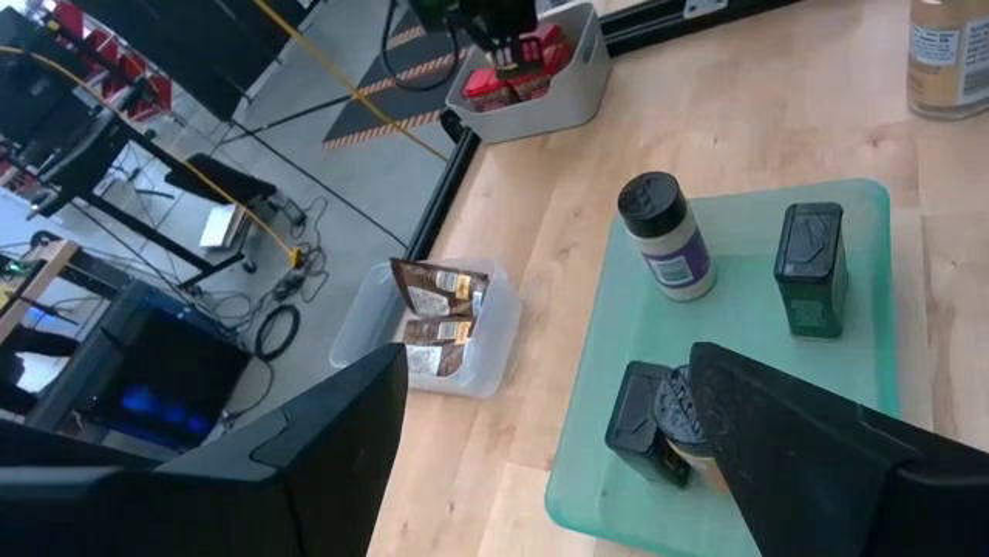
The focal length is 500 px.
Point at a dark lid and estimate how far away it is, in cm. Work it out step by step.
Location: (651, 198)
Opposite edges: (638, 176), (667, 233)
Span in pixels = √((667 − 638)² + (233 − 176)²) = 64 px
True span ≈ 4.6 cm
Depth = focal length × true span / span in pixels = 500 × 4.6 / 64 = 35.9 cm
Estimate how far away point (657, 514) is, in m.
0.342
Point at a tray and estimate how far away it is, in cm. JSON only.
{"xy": [671, 520], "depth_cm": 33.5}
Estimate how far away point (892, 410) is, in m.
0.299
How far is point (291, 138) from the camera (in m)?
3.829
